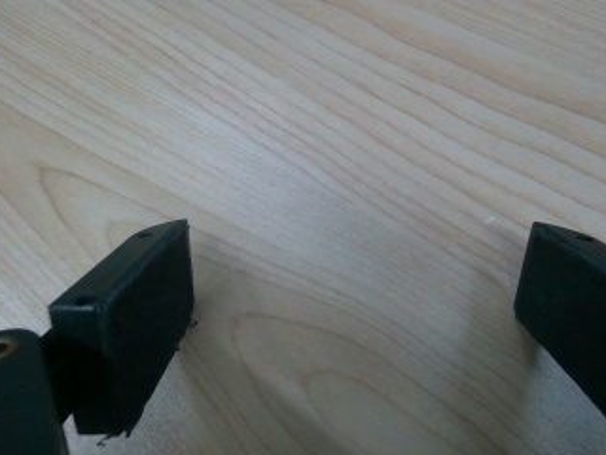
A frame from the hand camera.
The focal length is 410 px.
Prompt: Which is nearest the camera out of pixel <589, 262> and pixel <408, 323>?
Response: pixel <589, 262>

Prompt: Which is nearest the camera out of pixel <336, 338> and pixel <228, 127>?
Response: pixel <336, 338>

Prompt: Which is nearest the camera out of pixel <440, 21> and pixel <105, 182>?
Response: pixel <105, 182>

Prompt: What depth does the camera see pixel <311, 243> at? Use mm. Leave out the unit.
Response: 110

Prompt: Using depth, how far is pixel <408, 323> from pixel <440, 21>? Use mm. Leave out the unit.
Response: 114

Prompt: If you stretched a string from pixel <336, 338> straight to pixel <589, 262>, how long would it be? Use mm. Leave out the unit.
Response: 54

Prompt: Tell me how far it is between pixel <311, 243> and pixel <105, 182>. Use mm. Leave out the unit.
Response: 63

